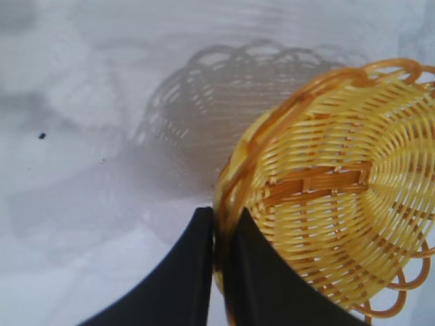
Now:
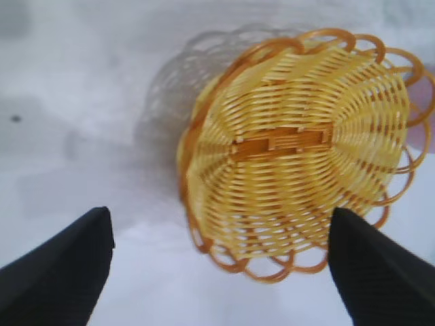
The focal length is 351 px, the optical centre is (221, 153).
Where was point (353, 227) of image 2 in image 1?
on the gripper
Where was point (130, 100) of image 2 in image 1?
[126, 113]
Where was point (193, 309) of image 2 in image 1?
out of view
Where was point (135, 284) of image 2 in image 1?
hidden
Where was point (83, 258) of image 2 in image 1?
on the gripper
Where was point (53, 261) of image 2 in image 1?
on the gripper
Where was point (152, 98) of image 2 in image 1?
[151, 112]
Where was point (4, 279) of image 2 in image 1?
on the gripper
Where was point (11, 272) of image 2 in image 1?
on the gripper
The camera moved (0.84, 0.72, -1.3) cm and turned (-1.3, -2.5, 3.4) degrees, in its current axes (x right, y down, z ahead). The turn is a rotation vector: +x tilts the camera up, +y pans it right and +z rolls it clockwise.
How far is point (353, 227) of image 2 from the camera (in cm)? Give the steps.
Same point in image 1: it moves with the camera, so can't triangulate
Estimated depth ~ 10.4 cm
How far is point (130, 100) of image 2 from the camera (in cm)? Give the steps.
Same point in image 1: (126, 113)
Lens distortion: small
Corrected for the turn = (126, 113) rotated by (1.3, 2.5, -3.4) degrees = (140, 111)
Parallax in y = 111 - 100 = 11 px
Pixels from centre = 111 - 153 = -42 px
Depth = (focal length * move down - pixels from centre * move ahead) / parallax = (351 * 0.72 - (-42) * (-1.3)) / 11 = (252.72 - 54.6) / 11 = 198.12 / 11 = 18.0 cm
